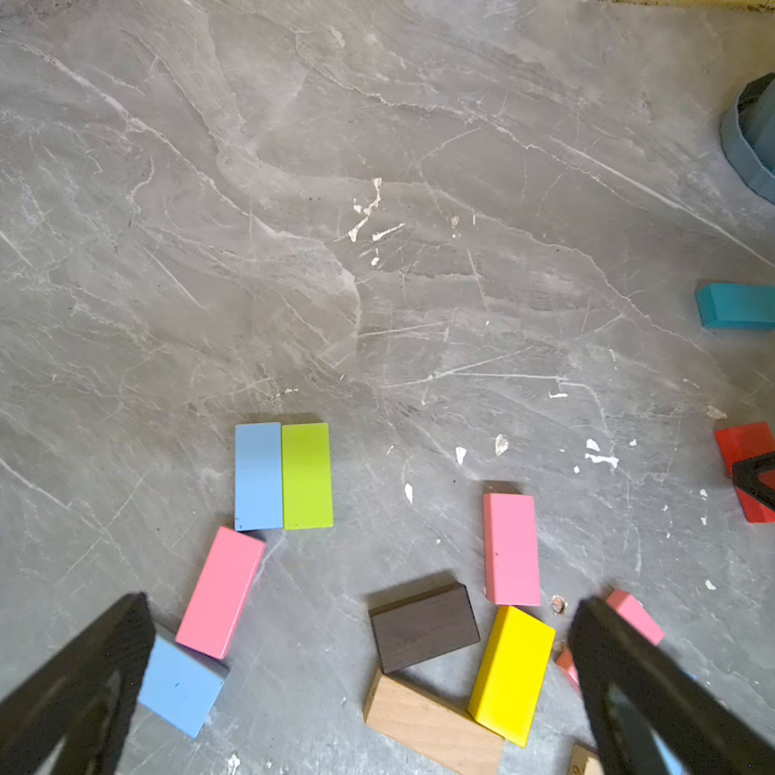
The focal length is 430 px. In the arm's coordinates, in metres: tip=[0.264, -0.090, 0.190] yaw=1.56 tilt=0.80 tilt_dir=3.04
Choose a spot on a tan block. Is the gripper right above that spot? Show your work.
Tan block: pixel (428, 725)
Going straight down, the gripper lands at: (327, 564)
Gap right in the image ≈ 0.056 m
Gap up in the image ≈ -0.076 m
Image right, in the arm's axes = (cos(yaw), sin(yaw)) = (cos(1.56), sin(1.56)) = (0.011, 1.000)
Image up, in the arm's axes = (-sin(yaw), cos(yaw)) = (-1.000, 0.011)
Move = gap right · image right + gap up · image up = 0.056 · (0.011, 1.000) + (-0.076) · (-1.000, 0.011) = (0.077, 0.055) m
New position = tip + move = (0.264, -0.090) + (0.077, 0.055) = (0.341, -0.035) m
Length of the move = √(0.077² + 0.055²) = 0.095 m
Lined up (within 0.02 m)? 0.095 ≥ 0.02, so no
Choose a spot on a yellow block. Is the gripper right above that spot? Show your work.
Yellow block: pixel (512, 673)
Going straight down, the gripper lands at: (327, 564)
Gap right in the image ≈ 0.106 m
Gap up in the image ≈ -0.054 m
Image right, in the arm's axes = (cos(yaw), sin(yaw)) = (cos(1.56), sin(1.56)) = (0.011, 1.000)
Image up, in the arm's axes = (-sin(yaw), cos(yaw)) = (-1.000, 0.011)
Move = gap right · image right + gap up · image up = 0.106 · (0.011, 1.000) + (-0.054) · (-1.000, 0.011) = (0.055, 0.105) m
New position = tip + move = (0.264, -0.090) + (0.055, 0.105) = (0.319, 0.015) m
Length of the move = √(0.055² + 0.105²) = 0.119 m
Lined up (within 0.02 m)? 0.119 ≥ 0.02, so no
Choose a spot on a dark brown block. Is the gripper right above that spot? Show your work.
Dark brown block: pixel (425, 627)
Going straight down, the gripper lands at: (327, 564)
Gap right in the image ≈ 0.056 m
Gap up in the image ≈ -0.031 m
Image right, in the arm's axes = (cos(yaw), sin(yaw)) = (cos(1.56), sin(1.56)) = (0.011, 1.000)
Image up, in the arm's axes = (-sin(yaw), cos(yaw)) = (-1.000, 0.011)
Move = gap right · image right + gap up · image up = 0.056 · (0.011, 1.000) + (-0.031) · (-1.000, 0.011) = (0.032, 0.056) m
New position = tip + move = (0.264, -0.090) + (0.032, 0.056) = (0.296, -0.034) m
Length of the move = √(0.032² + 0.056²) = 0.064 m
Lined up (within 0.02 m)? 0.064 ≥ 0.02, so no
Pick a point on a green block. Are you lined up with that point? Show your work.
Green block: pixel (307, 476)
Going straight down, the gripper lands at: (327, 564)
Gap right in the image ≈ -0.014 m
Gap up in the image ≈ 0.049 m
Image right, in the arm's axes = (cos(yaw), sin(yaw)) = (cos(1.56), sin(1.56)) = (0.011, 1.000)
Image up, in the arm's axes = (-sin(yaw), cos(yaw)) = (-1.000, 0.011)
Move = gap right · image right + gap up · image up = -0.014 · (0.011, 1.000) + 0.049 · (-1.000, 0.011) = (-0.049, -0.013) m
New position = tip + move = (0.264, -0.090) + (-0.049, -0.013) = (0.215, -0.103) m
Length of the move = √((-0.049)² + (-0.013)²) = 0.051 m
Lined up (within 0.02 m)? 0.051 ≥ 0.02, so no
